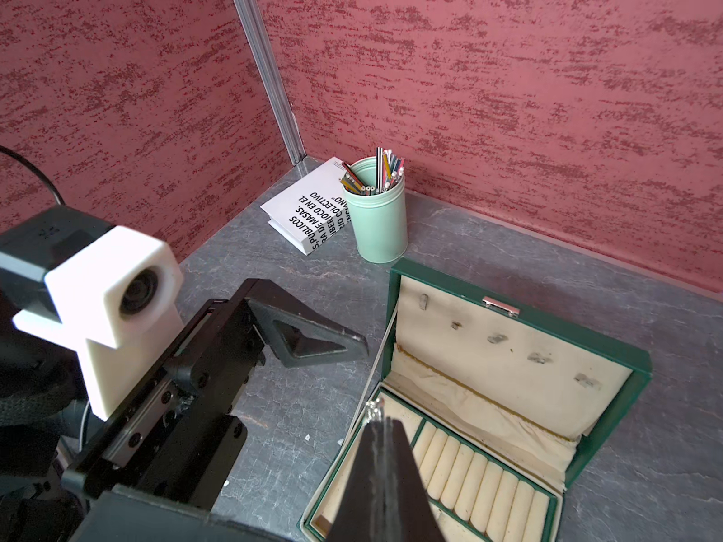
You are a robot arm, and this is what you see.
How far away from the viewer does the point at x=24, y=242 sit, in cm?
Roughly 10.7 centimeters.
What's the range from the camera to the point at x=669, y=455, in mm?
Roughly 350 millimeters.
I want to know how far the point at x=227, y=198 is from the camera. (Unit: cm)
Roughly 79.5 centimeters.
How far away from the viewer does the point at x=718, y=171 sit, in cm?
Roughly 37.2 centimeters.
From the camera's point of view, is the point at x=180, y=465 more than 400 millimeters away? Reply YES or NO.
NO.
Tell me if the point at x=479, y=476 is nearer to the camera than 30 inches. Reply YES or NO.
YES.
